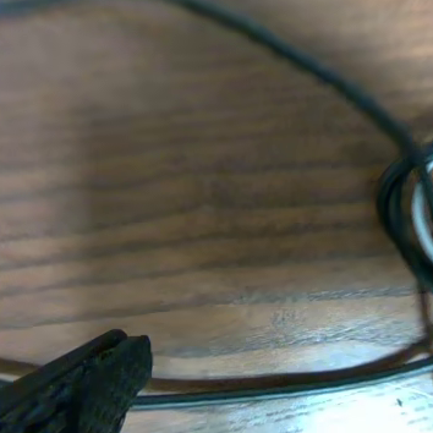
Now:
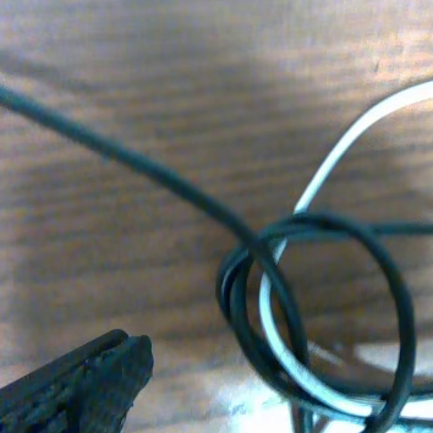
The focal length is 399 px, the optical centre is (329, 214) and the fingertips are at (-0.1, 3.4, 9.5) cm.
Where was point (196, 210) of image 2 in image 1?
[364, 121]
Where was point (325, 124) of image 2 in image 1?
out of view
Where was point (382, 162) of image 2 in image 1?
out of view
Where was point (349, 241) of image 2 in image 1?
out of view
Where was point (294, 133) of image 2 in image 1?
out of view
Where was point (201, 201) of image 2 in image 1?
[371, 112]
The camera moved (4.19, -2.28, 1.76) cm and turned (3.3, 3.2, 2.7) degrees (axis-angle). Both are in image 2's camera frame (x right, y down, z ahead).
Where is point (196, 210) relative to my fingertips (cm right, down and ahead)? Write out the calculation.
Match in image 1: (364, 121)
Lens distortion: small
With the camera's turn undone = (364, 121) rotated by (-3.3, -3.2, -2.7) degrees = (338, 144)
Disparity in x = 338 - 196 = 142 px
Pixels from centre = 338 - 329 = 9 px
Depth = (focal length * move right - pixels from centre * move ahead) / disparity = (399 * 4.19 - 9 * 1.76) / 142 = (1671.81 - 15.84) / 142 = 1655.97 / 142 = 11.7 cm
Right of the camera = (x - centre x) * depth / focal length = (196 - 329) * 11.7 / 399 = -3.9 cm
Down from the camera = (y - centre y) * depth / focal length = (210 - 214) * 11.7 / 399 = -0.1 cm
From the fingertips = (right, down, depth) - fingertips = (-3.9, -0.1, 11.7) - (-0.1, 3.4, 9.5) = (-3.8, -3.5, 2.2) cm
If I closed now, would that point be between the fingertips? no
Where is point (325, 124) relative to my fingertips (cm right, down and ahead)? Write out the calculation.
Match in image 1: out of view, so can't triangulate
Depth ~ 13.2 cm
Right of the camera = (x - centre x) * depth / focal length = (325 - 329) * 13.2 / 399 = -0.1 cm
Down from the camera = (y - centre y) * depth / focal length = (124 - 214) * 13.2 / 399 = -3.0 cm
From the fingertips = (right, down, depth) - fingertips = (-0.1, -3.0, 13.2) - (-0.1, 3.4, 9.5) = (0.0, -6.4, 3.7) cm
If I closed now, would that point be between the fingertips? no
